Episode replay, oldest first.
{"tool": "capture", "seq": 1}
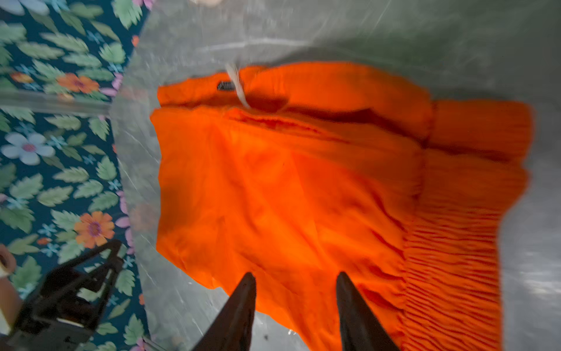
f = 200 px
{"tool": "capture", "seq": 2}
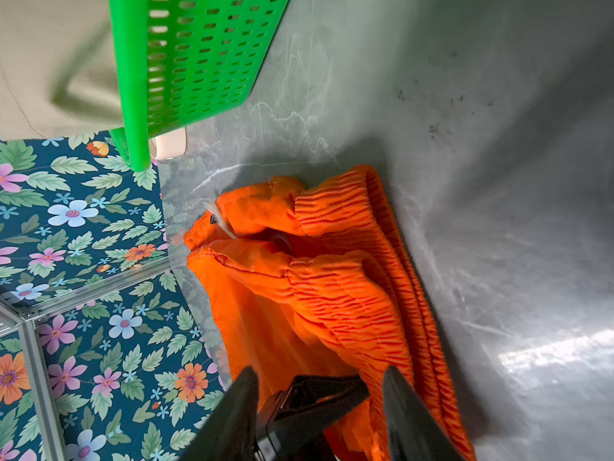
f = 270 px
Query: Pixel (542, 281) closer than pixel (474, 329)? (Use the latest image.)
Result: Yes
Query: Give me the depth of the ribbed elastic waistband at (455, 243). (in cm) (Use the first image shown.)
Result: Around 11.8 centimeters
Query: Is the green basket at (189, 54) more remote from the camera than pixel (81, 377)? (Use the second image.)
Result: No
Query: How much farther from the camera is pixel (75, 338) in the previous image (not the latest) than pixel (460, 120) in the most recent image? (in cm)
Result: 12.5 centimeters
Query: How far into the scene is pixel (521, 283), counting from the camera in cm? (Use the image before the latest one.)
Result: Around 12.2 centimeters
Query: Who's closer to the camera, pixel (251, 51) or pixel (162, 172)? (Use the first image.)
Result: Pixel (251, 51)
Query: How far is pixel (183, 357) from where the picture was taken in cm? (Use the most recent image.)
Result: Around 89.4 centimeters
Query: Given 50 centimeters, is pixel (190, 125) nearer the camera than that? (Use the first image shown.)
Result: Yes
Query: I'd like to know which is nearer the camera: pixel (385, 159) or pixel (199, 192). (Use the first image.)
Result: Pixel (385, 159)
